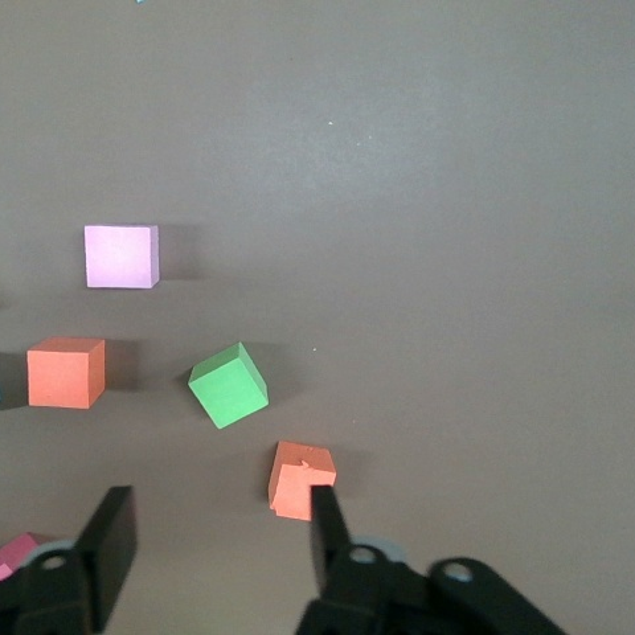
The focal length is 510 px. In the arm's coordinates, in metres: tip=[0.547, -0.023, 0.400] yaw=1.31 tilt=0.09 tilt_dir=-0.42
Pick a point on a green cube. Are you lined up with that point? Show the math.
Green cube: pixel (228, 384)
Spot straight below the gripper: (247, 300)
Offset right in the picture ≈ -0.020 m
Offset up in the picture ≈ -0.077 m
Picture right, in the arm's axes = (cos(yaw), sin(yaw)) = (cos(1.31), sin(1.31)) = (0.258, 0.966)
Picture up, in the arm's axes = (-sin(yaw), cos(yaw)) = (-0.966, 0.258)
Move = offset right · picture right + offset up · picture up = -0.020 · (0.258, 0.966) + (-0.077) · (-0.966, 0.258) = (0.069, -0.039) m
Goal = tip + move = (0.547, -0.023) + (0.069, -0.039) = (0.616, -0.062) m
Distance to move = √(0.069² + (-0.039)²) = 0.079 m
Lined up (within 0.02 m)? 0.079 ≥ 0.02, so no
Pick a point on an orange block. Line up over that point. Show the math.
Orange block: pixel (65, 367)
Spot straight below the gripper: (247, 300)
Offset right in the picture ≈ -0.182 m
Offset up in the picture ≈ -0.057 m
Picture right, in the arm's axes = (cos(yaw), sin(yaw)) = (cos(1.31), sin(1.31)) = (0.258, 0.966)
Picture up, in the arm's axes = (-sin(yaw), cos(yaw)) = (-0.966, 0.258)
Move = offset right · picture right + offset up · picture up = -0.182 · (0.258, 0.966) + (-0.057) · (-0.966, 0.258) = (0.008, -0.191) m
Goal = tip + move = (0.547, -0.023) + (0.008, -0.191) = (0.555, -0.214) m
Distance to move = √(0.008² + (-0.191)²) = 0.191 m
Lined up to begin with (within 0.02 m)? 0.191 ≥ 0.02, so no
